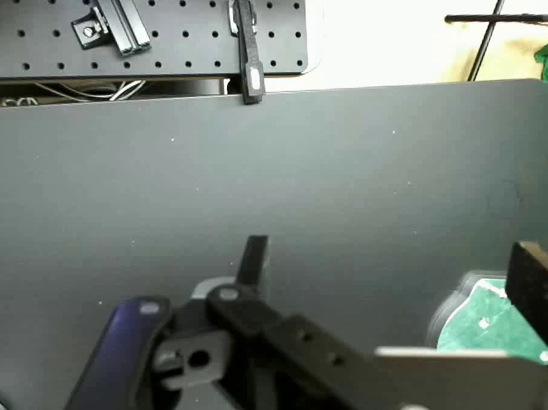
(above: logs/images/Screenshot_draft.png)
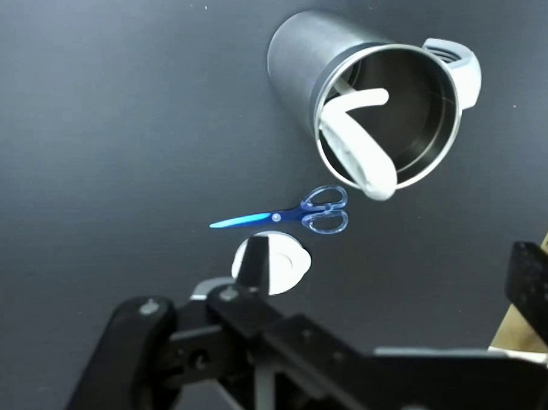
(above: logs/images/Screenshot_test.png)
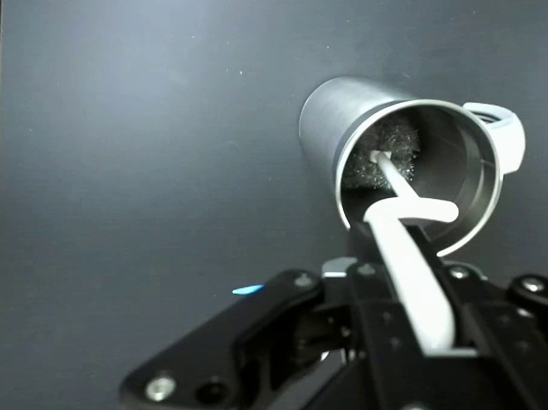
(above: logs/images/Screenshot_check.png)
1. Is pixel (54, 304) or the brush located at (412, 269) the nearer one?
the brush located at (412, 269)
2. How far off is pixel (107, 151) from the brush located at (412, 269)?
382 mm
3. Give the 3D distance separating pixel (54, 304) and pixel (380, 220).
442 mm
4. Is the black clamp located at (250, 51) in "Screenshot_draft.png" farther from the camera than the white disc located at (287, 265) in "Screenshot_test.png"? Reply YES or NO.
NO
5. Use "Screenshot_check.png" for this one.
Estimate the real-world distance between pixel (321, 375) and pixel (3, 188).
392 mm
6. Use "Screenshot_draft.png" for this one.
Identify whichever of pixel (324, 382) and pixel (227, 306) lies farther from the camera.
pixel (227, 306)
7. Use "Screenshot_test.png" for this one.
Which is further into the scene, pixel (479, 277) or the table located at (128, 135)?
pixel (479, 277)
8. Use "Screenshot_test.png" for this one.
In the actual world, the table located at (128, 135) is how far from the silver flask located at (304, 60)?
227 mm
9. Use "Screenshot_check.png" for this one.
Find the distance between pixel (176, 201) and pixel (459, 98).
300 mm
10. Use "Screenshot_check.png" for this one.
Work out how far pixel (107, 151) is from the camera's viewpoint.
445 mm
